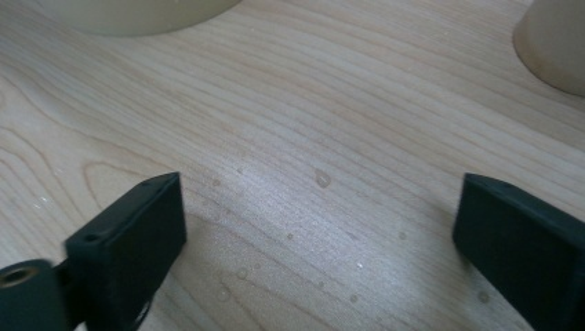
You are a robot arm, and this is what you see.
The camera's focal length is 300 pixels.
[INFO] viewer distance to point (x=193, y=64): 135 mm
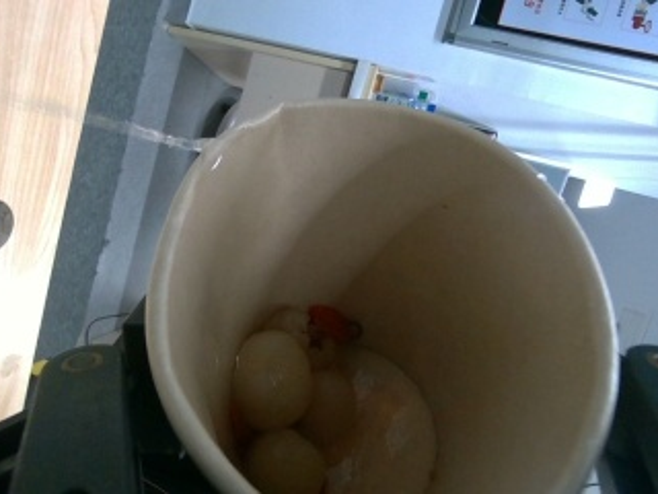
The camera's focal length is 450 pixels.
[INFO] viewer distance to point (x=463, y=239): 105 mm
